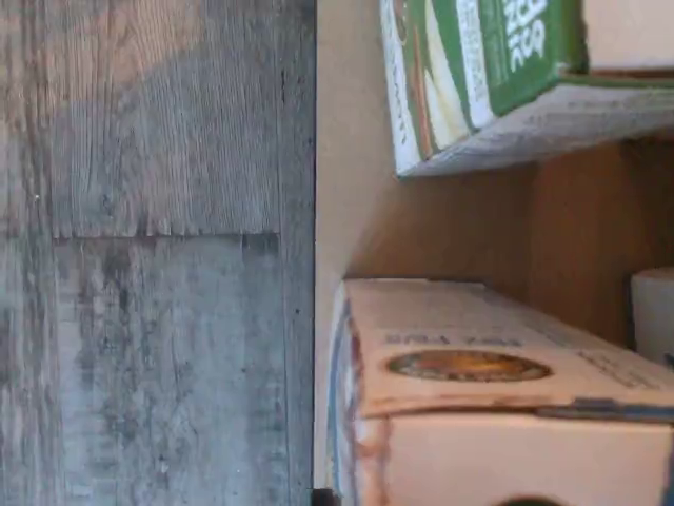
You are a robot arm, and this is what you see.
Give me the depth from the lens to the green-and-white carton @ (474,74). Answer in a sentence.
In this image, the depth of the green-and-white carton @ (474,74) is roughly 5.1 inches.
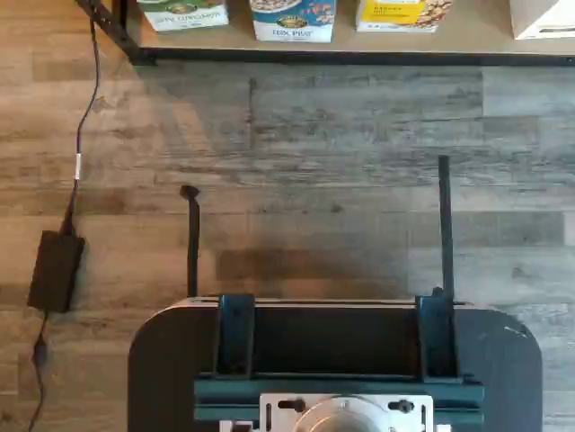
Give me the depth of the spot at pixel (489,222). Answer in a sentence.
In this image, the depth of the spot at pixel (489,222) is roughly 38.5 inches.
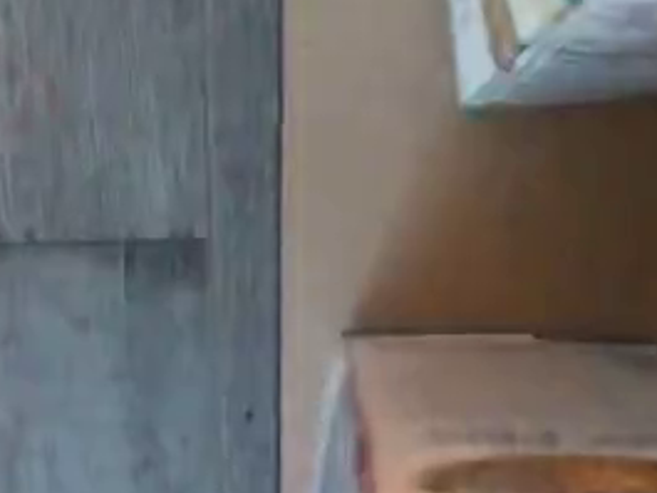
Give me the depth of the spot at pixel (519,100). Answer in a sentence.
In this image, the depth of the spot at pixel (519,100) is roughly 11.3 inches.
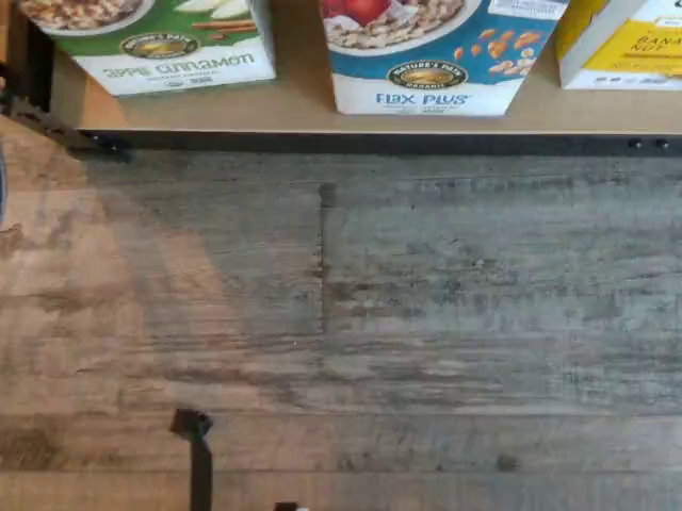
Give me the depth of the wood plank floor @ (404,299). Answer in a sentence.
In this image, the depth of the wood plank floor @ (404,299) is roughly 21.9 inches.
